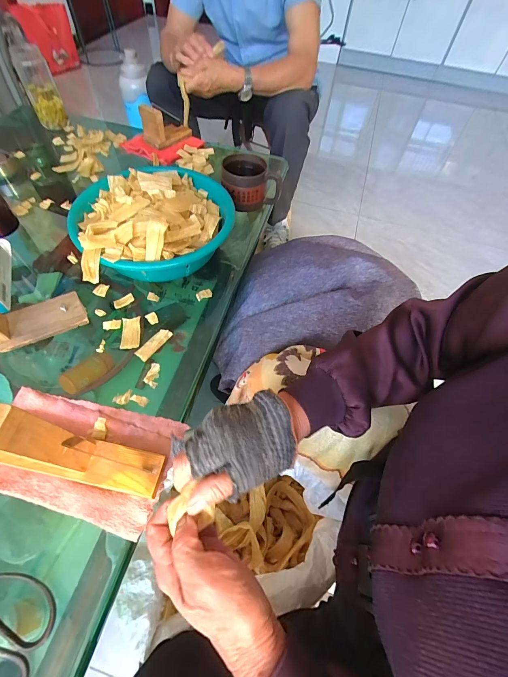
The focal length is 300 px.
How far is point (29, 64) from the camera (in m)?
0.692
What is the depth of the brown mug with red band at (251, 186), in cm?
64.8
